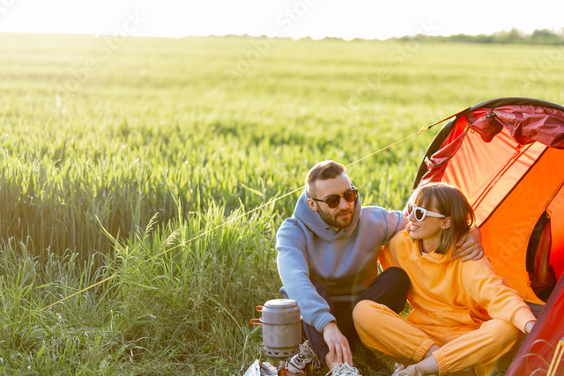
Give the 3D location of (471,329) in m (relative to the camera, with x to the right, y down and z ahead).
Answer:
(1.11, 0.83, 4.03)

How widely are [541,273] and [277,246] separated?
2122 millimetres

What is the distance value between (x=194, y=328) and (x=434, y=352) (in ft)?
5.38

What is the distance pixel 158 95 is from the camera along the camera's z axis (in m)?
18.8

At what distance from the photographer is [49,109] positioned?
1250 cm

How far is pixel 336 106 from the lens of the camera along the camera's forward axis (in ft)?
59.1

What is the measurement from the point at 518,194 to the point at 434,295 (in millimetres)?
1518

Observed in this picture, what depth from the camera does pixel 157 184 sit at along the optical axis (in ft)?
19.7

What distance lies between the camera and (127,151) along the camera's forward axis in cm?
773

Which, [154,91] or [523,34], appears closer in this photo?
[154,91]

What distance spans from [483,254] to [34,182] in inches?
138

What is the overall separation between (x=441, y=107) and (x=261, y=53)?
77.9 feet

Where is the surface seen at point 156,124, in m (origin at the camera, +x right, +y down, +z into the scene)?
(-1.99, -1.01, 11.44)

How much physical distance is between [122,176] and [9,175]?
0.87 meters

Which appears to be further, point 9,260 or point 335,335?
point 9,260

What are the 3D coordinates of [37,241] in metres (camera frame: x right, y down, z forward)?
(-1.83, 0.41, 5.41)

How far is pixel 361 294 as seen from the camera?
4.15 metres

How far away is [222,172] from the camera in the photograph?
7.06 meters

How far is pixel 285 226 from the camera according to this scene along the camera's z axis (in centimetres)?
426

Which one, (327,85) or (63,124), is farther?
(327,85)

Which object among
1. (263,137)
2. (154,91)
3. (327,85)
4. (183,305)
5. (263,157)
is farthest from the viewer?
(327,85)

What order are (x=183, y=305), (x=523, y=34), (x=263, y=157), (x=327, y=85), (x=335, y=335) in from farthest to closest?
(x=523, y=34), (x=327, y=85), (x=263, y=157), (x=183, y=305), (x=335, y=335)

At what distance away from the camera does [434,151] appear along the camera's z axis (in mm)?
4926
